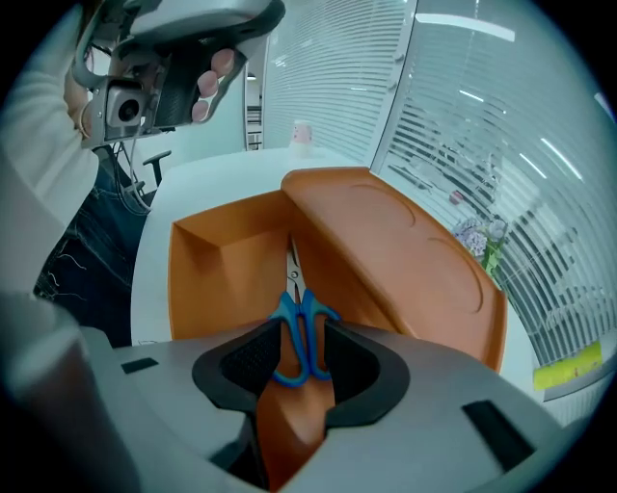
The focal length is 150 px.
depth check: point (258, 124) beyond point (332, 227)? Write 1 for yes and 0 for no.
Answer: 1
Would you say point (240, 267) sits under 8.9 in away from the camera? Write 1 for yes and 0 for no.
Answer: 1
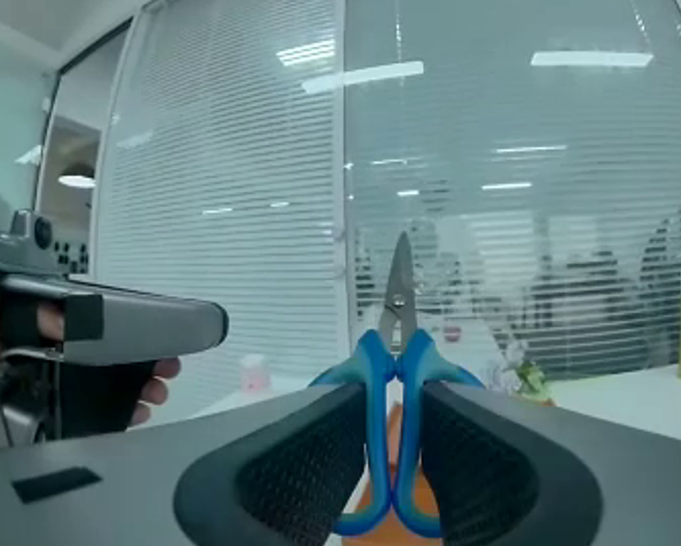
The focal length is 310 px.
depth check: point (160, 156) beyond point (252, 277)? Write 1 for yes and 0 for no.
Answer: 1
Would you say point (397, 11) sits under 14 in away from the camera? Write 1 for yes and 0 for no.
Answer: 0
